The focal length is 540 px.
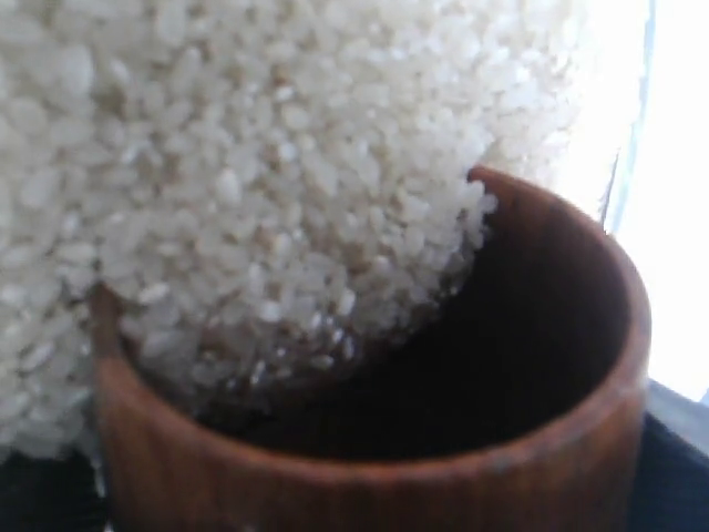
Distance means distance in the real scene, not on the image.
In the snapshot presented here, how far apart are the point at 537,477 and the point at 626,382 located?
0.054ft

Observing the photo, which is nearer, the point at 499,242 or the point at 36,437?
the point at 36,437

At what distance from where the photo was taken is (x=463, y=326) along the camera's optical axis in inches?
4.29

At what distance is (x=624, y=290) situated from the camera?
78 millimetres

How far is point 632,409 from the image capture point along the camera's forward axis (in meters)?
0.06

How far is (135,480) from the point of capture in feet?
0.21

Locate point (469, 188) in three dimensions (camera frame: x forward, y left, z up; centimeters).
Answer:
(9.7, -2.1, 1.0)

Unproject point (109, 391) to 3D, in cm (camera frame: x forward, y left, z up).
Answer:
(6.2, 2.7, -1.7)

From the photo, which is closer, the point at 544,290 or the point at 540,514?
the point at 540,514

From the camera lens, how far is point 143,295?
7.1 cm

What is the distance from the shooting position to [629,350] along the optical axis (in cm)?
6.8

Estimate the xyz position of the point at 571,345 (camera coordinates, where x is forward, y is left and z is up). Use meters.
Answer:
(0.093, -0.037, -0.017)

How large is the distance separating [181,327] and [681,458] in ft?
0.22

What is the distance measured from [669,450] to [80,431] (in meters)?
0.08

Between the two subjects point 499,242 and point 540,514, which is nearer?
point 540,514

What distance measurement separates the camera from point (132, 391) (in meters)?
0.06

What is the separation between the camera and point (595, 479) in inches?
2.51

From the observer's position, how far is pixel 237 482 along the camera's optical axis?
0.06 m

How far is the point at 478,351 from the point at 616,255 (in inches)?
1.46

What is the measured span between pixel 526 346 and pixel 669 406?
2.7 cm
